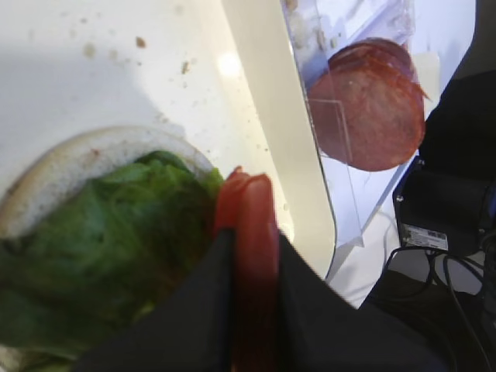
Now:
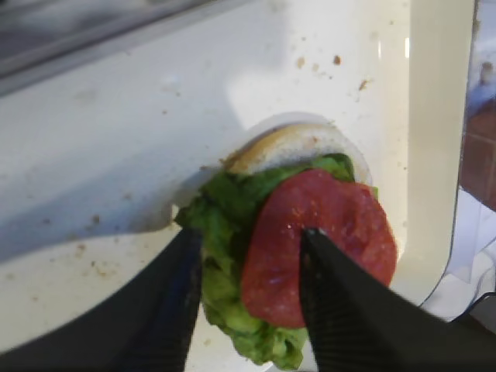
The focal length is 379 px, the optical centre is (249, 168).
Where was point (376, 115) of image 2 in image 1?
[213, 98]
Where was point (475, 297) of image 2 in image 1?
[385, 256]
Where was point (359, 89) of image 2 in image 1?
[183, 72]
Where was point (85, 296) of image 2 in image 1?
out of view
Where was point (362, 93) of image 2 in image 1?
[187, 76]
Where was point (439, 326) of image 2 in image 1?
on the gripper
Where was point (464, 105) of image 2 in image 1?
[297, 70]
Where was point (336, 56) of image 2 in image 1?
[138, 38]
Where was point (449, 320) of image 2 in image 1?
[370, 285]
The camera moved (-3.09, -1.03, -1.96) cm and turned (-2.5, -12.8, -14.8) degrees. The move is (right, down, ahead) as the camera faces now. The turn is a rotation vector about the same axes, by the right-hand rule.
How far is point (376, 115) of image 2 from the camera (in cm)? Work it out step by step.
Match in image 1: (213, 98)
Lens distortion: small
Without the rotation = (213, 98) rotated by (2.5, 12.8, 14.8) degrees = (319, 84)
Shift in x = 319 - 376 = -57 px
Pixels from centre = 319 - 249 = 70 px
Depth = (focal length * move right - pixels from centre * move ahead) / shift = (379 * (-3.09) - 70 * (-1.96)) / (-57) = (-1171.11 - (-137.2)) / (-57) = -1033.91 / (-57) = 18.1 cm
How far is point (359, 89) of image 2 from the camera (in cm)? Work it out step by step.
Match in image 1: (183, 72)
Lens distortion: small
Without the rotation = (183, 72) rotated by (2.5, 12.8, 14.8) degrees = (296, 52)
Shift in x = 296 - 359 = -63 px
Pixels from centre = 296 - 249 = 47 px
Depth = (focal length * move right - pixels from centre * move ahead) / shift = (379 * (-3.09) - 47 * (-1.96)) / (-63) = (-1171.11 - (-92.12)) / (-63) = -1078.99 / (-63) = 17.1 cm
